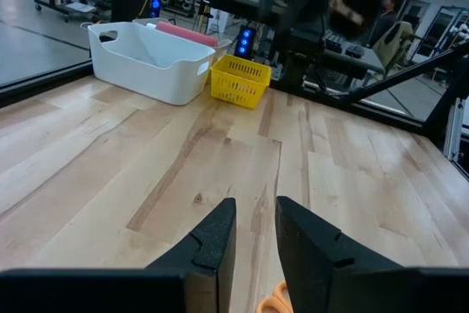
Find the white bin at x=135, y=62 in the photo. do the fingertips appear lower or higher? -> Lower
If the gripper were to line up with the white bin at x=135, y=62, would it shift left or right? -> Left
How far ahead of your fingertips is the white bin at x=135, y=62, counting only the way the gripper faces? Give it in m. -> Around 0.384 metres
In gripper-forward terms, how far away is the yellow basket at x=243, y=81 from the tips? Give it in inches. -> Around 17.3 inches
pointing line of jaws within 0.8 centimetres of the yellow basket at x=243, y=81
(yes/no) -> No
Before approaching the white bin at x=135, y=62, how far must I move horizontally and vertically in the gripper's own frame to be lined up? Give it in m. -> Left: 0.165 metres, up: 0.049 metres
